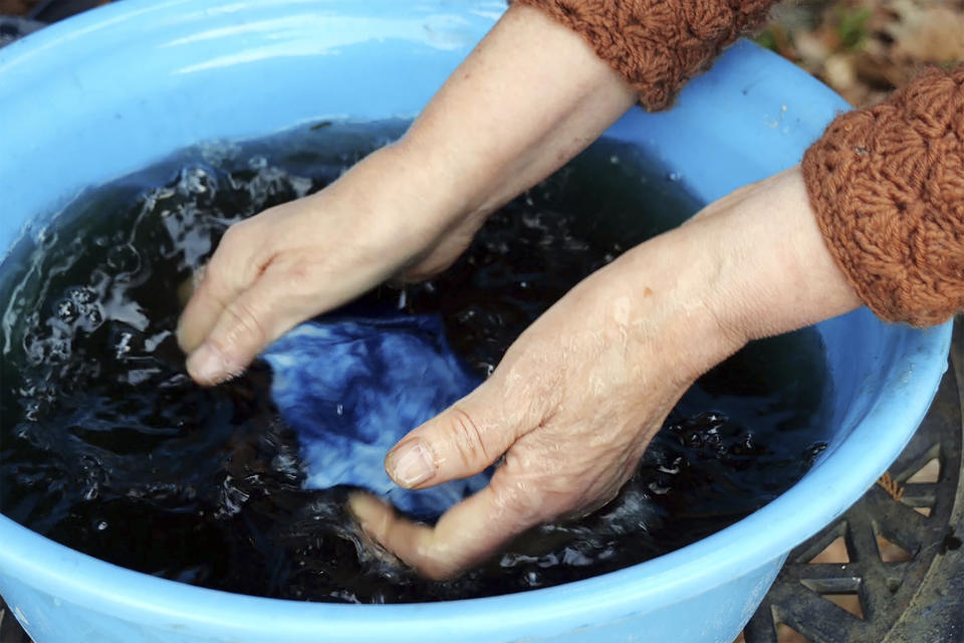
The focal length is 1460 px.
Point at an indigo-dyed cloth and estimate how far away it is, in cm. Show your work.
Location: (367, 400)
Opposite edges: (300, 326), (459, 498)
Size in the image = sqrt((459 - 300)^2 + (498 - 326)^2) = 234 px
Physical size ≈ 11.5 cm
Depth = focal length * physical size / size in the image = 1460 * 11.5 / 234 = 71.8 cm
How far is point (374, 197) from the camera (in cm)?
70.6
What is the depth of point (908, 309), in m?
0.570
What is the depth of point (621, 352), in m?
0.621
